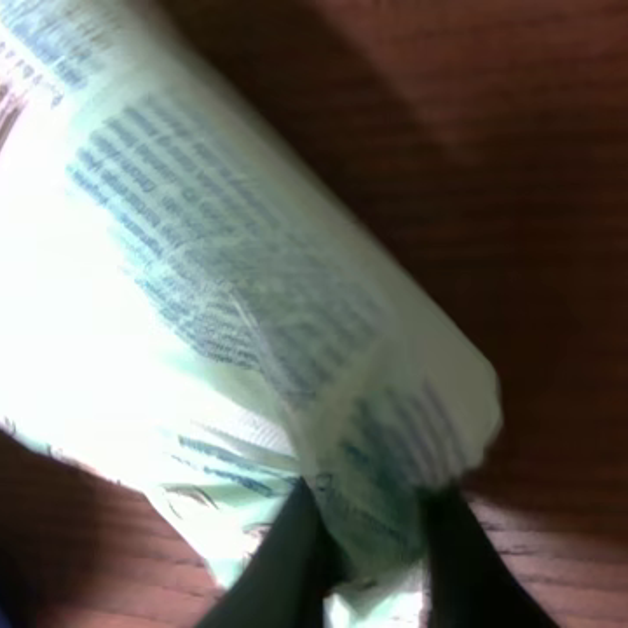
What is the Euclidean distance from the gripper fingertips to the wipes pack at column 114, row 271? Measure in m. Tell me briefly.
Distance is 0.058m.
